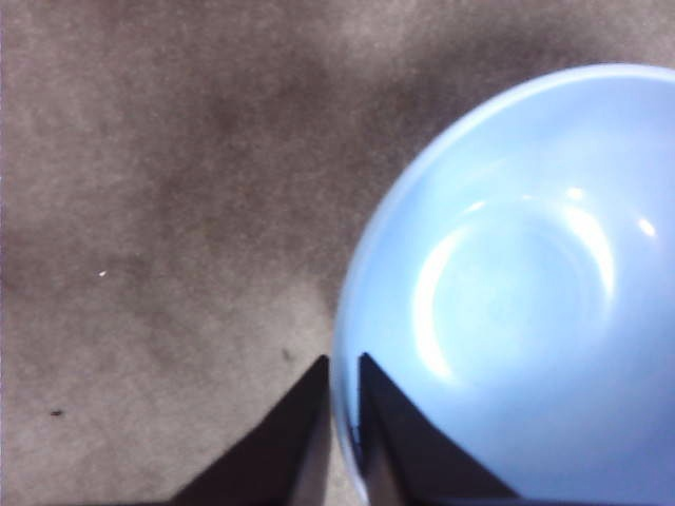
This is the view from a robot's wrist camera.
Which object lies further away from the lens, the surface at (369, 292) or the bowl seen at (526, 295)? The bowl seen at (526, 295)
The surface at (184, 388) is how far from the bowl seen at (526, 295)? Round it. 12 centimetres
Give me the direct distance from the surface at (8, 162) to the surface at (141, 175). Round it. 4 centimetres
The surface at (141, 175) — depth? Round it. 15 centimetres
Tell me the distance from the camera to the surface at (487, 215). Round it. 15 centimetres
